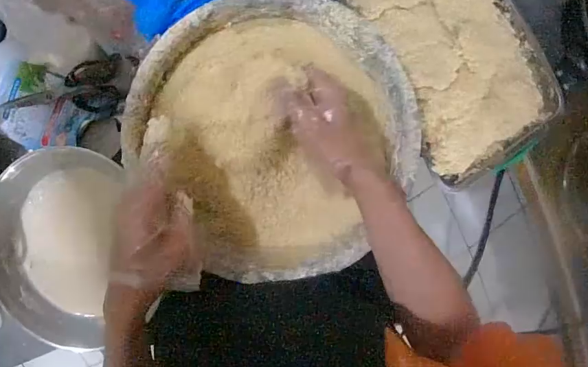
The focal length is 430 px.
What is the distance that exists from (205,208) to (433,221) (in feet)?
4.23

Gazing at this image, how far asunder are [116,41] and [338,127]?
321 mm

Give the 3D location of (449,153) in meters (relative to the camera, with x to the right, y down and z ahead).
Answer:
(0.219, -0.039, 0.568)

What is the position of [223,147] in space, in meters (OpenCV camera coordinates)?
(-0.079, -0.040, 0.471)

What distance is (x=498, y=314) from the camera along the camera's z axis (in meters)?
1.63

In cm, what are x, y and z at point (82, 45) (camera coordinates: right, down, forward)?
(-29.3, -18.7, 51.1)

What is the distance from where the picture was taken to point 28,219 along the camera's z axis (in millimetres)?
528

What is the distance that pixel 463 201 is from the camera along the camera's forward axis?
1.56 m

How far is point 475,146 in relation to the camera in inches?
22.16

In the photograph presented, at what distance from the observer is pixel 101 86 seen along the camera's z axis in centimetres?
52.3

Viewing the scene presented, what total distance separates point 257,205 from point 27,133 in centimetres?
36.1

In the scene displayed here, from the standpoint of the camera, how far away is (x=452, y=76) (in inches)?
21.35

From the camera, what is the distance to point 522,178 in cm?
92.2

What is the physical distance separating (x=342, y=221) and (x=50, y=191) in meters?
0.41

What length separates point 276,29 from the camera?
1.643 ft

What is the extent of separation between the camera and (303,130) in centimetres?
42.9

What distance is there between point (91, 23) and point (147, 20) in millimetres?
114
